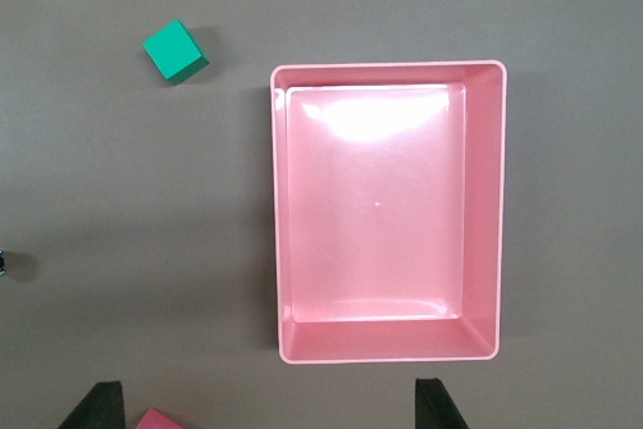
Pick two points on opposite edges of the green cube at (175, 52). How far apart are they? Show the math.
True size ~ 5.1 cm
Edge pixels: (156, 66), (193, 40)
Size in the image = sqrt((193 - 156)**2 + (66 - 40)**2) = 45 px
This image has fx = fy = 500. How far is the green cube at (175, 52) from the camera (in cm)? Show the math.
Depth = focal length * true size / size in the image = 500 * 5.1 / 45 = 56.7 cm
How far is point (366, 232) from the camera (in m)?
0.626
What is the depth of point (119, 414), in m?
0.147
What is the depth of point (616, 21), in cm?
58.7
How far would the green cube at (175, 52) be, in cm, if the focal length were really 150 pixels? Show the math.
Depth = focal length * true size / size in the image = 150 * 5.1 / 45 = 17.0 cm
